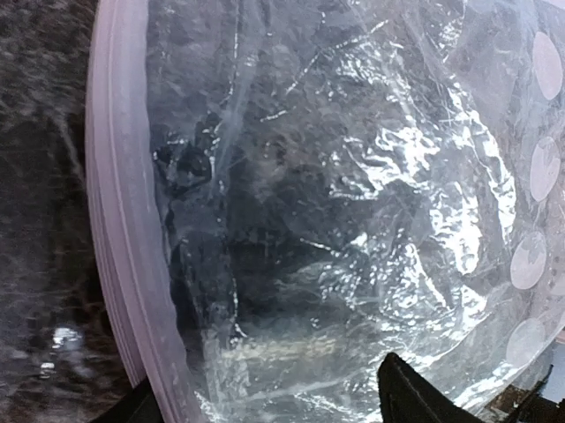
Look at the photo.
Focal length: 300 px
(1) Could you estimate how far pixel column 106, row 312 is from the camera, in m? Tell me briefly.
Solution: The estimated depth of pixel column 106, row 312 from the camera is 0.088 m.
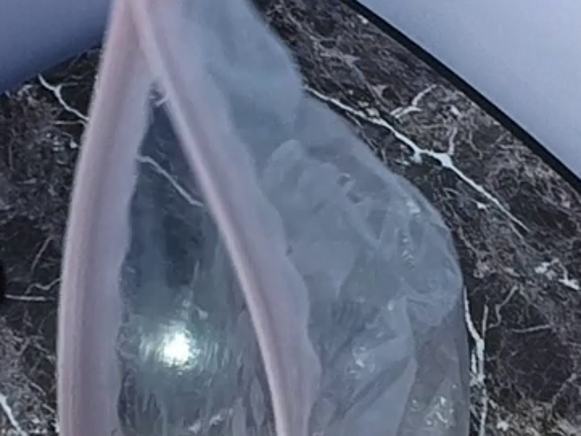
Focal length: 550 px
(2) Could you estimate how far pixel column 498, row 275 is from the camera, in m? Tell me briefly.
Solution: The estimated depth of pixel column 498, row 275 from the camera is 0.431 m.
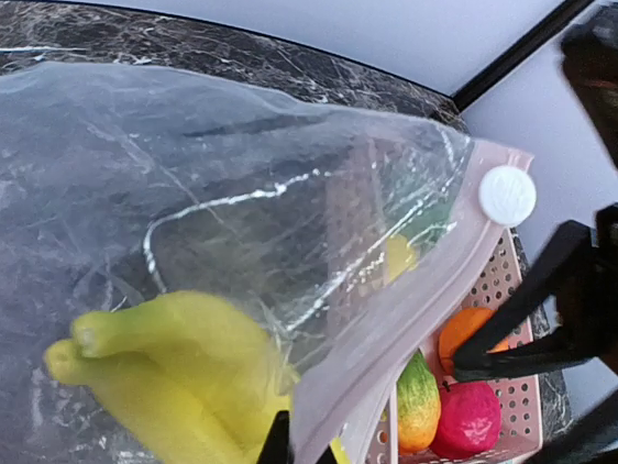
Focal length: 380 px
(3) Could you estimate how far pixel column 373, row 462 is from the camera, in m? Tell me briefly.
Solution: The estimated depth of pixel column 373, row 462 from the camera is 0.203 m.
